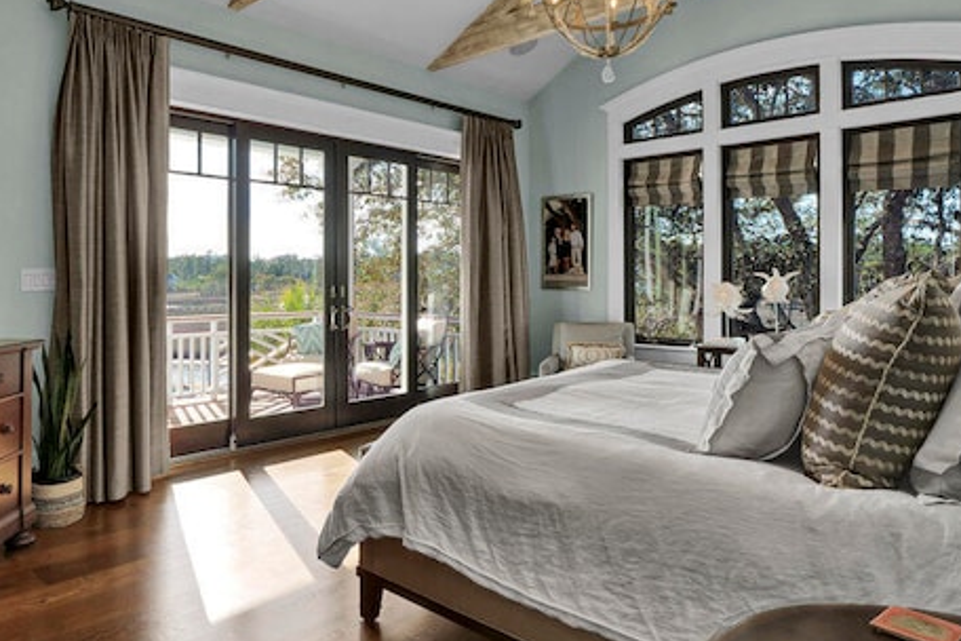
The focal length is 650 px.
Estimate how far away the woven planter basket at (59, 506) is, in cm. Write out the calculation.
Endpoints: (32, 501), (86, 501)
Physical size ≈ 25.0 cm
Apparent size = 86 − 32 = 54 px
Distance from the camera = focal length × physical size ÷ apparent size = 650 × 25.0 ÷ 54 = 300.9 cm
